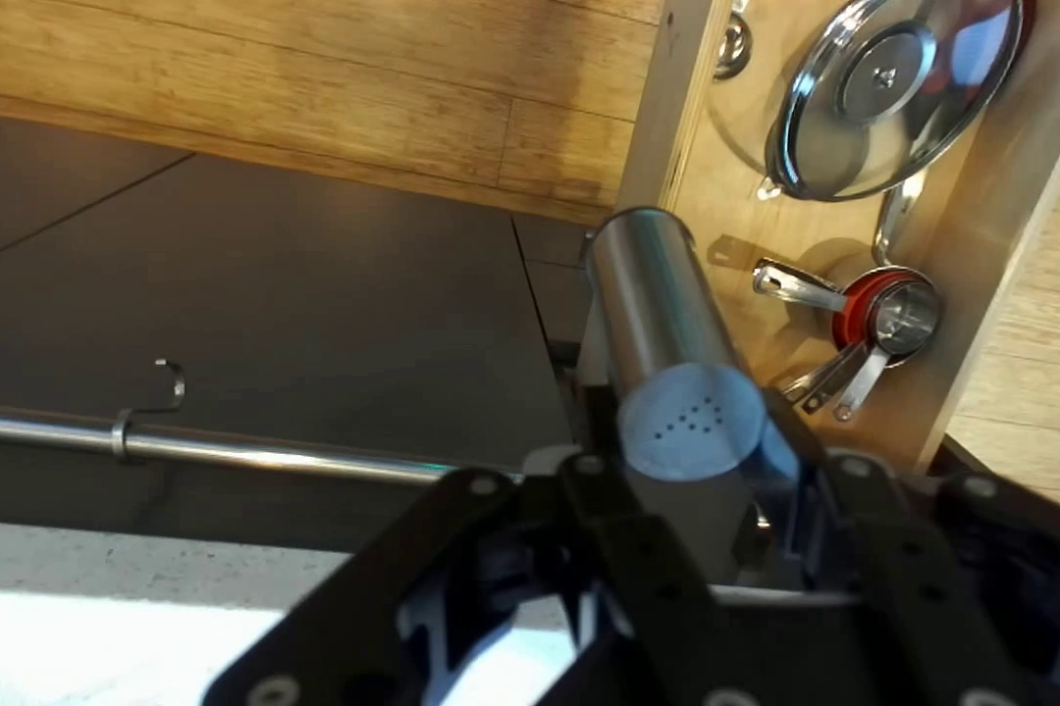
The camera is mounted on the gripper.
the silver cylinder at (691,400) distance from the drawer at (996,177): 19.3 inches
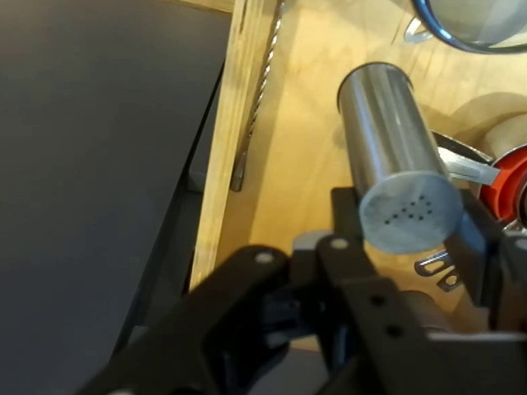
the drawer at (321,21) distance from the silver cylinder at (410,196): 7.2 inches
